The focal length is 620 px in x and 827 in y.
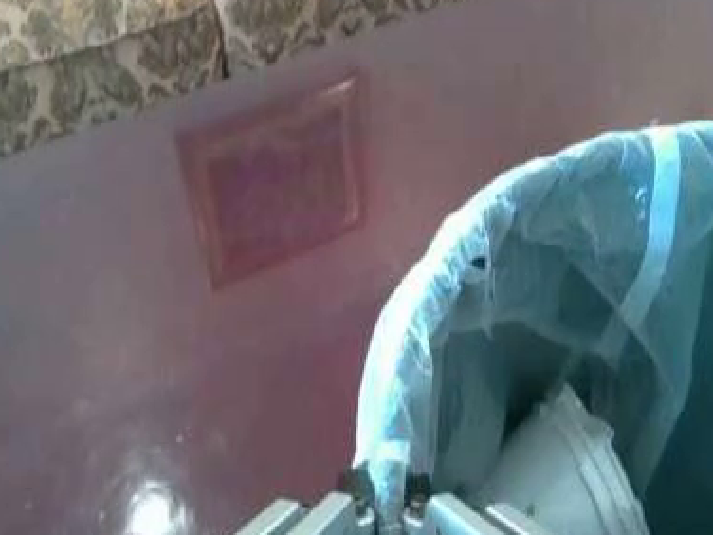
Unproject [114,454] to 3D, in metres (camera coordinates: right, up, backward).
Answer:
(-0.222, -0.128, -0.559)

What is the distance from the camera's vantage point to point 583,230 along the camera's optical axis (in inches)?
11.87

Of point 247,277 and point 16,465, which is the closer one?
point 16,465

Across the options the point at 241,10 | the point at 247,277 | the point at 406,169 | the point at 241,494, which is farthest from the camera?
the point at 241,10

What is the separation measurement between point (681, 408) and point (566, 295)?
0.08m

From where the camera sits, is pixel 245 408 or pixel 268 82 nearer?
pixel 245 408

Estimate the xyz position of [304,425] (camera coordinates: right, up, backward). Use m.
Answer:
(-0.049, -0.109, -0.568)

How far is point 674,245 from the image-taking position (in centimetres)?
30.0

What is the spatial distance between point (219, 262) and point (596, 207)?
0.49 meters

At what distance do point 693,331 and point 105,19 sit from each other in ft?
3.72

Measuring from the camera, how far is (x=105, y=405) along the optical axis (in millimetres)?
593

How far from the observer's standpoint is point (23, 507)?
53.0 centimetres

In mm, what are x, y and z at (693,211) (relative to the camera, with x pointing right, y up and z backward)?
(159, 20, -294)

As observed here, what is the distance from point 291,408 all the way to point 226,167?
1.053ft

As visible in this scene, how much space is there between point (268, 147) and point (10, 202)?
0.33m

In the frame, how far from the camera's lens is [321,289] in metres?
0.67

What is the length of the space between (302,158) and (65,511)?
42.8 centimetres

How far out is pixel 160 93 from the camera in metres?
1.22

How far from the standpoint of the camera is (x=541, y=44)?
3.103ft

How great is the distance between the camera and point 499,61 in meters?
0.92

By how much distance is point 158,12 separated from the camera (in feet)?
3.92

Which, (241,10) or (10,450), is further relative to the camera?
(241,10)

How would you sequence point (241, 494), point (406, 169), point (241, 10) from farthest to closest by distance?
1. point (241, 10)
2. point (406, 169)
3. point (241, 494)
